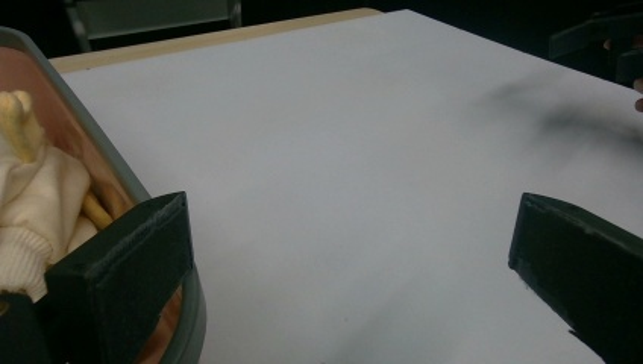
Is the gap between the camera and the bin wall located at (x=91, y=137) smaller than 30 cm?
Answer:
Yes.
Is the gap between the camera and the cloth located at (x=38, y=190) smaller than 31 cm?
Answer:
Yes.
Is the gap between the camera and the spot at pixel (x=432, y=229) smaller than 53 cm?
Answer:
Yes.
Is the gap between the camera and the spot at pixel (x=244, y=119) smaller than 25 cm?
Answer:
No.
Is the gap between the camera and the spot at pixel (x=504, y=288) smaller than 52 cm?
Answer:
Yes.
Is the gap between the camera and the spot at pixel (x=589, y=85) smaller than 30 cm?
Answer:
No.
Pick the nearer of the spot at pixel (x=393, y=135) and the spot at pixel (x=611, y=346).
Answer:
The spot at pixel (x=611, y=346).
